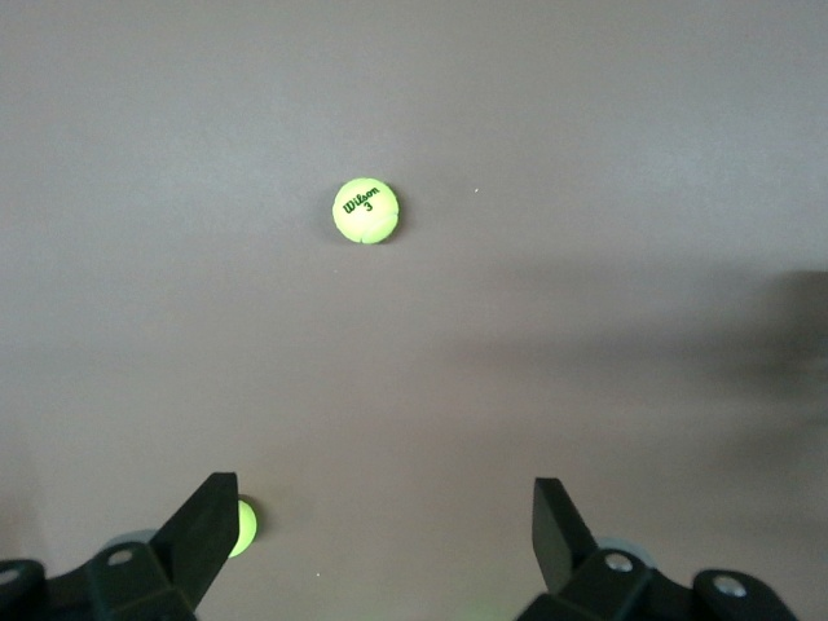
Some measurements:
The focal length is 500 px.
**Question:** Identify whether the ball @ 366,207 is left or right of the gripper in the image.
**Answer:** left

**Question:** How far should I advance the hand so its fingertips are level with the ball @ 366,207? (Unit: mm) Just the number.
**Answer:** 358

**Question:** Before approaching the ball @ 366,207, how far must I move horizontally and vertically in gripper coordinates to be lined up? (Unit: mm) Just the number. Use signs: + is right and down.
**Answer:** -42, -141

